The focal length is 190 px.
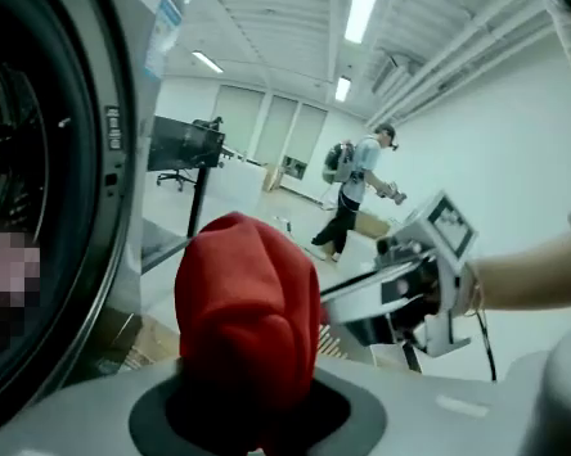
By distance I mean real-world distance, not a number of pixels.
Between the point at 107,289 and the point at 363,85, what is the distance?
4575 millimetres

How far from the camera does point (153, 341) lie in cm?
41.0

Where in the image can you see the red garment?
(239, 314)

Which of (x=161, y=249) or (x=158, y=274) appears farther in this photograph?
(x=158, y=274)

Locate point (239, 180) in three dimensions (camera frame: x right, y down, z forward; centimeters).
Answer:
(-72.5, -78.7, 308.7)

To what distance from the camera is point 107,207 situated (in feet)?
0.662

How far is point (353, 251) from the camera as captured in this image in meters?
1.968

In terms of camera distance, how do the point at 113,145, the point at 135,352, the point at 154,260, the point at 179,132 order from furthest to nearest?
the point at 154,260, the point at 179,132, the point at 135,352, the point at 113,145

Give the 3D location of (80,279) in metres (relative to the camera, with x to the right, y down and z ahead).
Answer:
(-0.276, 0.062, 0.170)

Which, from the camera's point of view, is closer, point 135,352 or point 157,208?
point 135,352

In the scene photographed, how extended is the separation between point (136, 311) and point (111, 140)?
393 millimetres

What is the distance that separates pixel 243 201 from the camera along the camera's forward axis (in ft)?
10.455

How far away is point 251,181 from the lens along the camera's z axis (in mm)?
3112

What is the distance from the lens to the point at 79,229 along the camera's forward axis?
0.161 m

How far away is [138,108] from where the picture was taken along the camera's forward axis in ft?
0.627

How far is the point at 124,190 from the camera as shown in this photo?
0.743 ft

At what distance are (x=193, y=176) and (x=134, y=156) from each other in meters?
3.174

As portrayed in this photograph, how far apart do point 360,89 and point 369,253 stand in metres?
3.483
